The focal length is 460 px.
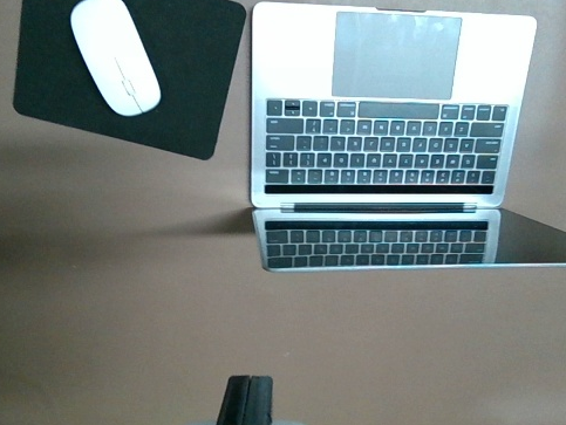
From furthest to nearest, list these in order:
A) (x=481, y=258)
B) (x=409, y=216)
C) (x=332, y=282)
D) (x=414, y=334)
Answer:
1. (x=414, y=334)
2. (x=332, y=282)
3. (x=409, y=216)
4. (x=481, y=258)

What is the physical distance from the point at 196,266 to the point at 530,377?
19.67 inches

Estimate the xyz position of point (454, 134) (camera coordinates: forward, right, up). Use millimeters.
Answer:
(517, 193, 88)

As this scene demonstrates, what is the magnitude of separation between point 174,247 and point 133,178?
0.090 metres

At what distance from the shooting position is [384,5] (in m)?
0.473

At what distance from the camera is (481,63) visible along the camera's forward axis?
0.497 metres

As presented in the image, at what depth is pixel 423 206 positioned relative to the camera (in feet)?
1.764

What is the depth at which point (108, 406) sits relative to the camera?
572 mm

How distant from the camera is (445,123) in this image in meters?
0.511

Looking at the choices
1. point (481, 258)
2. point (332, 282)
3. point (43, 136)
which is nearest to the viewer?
point (481, 258)

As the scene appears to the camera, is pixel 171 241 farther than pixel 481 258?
Yes

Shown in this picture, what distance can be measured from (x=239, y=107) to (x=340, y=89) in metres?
0.108

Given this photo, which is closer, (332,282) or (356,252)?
(356,252)

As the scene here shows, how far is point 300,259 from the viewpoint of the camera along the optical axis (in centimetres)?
36.0

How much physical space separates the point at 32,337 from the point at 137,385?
140mm

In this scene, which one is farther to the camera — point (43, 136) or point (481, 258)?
point (43, 136)

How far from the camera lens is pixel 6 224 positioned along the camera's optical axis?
1.608 ft

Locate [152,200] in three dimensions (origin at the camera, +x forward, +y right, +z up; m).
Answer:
(0.503, -0.144, 0.013)

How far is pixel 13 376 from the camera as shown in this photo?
54.4cm

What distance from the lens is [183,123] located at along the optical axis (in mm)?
483

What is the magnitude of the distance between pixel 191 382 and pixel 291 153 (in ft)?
1.050

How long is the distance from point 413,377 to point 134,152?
1.524 feet

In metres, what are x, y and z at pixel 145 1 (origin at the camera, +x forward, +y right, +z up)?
(0.445, -0.133, 0.204)
